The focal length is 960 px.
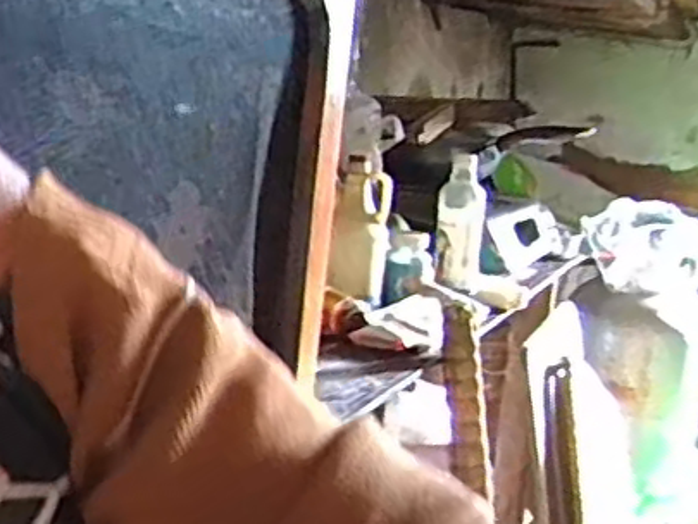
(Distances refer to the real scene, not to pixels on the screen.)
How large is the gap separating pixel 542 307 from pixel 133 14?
61.33 inches

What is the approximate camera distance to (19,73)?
0.430 m

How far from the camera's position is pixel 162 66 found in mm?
525

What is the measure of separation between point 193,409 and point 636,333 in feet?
7.380

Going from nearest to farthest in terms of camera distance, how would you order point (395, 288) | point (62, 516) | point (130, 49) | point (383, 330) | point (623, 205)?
point (62, 516) < point (130, 49) < point (383, 330) < point (395, 288) < point (623, 205)

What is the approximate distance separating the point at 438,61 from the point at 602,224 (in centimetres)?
66.6

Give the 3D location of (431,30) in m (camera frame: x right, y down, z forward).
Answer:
(0.222, -0.622, 2.591)

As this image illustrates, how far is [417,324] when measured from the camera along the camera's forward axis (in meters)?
1.159

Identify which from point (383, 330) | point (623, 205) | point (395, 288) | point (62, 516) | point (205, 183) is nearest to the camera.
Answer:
point (62, 516)

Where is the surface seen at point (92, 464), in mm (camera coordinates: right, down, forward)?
(-66, 52, 245)

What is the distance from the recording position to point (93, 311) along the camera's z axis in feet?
0.778

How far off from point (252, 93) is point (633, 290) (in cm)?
195.5

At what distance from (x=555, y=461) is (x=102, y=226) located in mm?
1528

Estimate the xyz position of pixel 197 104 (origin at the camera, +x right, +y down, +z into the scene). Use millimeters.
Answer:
(-89, -92, 562)

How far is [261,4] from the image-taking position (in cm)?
60.9

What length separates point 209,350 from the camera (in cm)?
25.7

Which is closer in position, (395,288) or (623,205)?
(395,288)

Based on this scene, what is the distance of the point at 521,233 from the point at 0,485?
155.4 centimetres

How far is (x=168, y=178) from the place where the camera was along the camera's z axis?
1.793ft

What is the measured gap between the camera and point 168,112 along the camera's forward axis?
1.760 ft

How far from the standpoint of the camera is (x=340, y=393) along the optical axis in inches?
38.61

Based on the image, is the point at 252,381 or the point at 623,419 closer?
the point at 252,381

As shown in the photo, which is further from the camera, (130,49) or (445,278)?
(445,278)
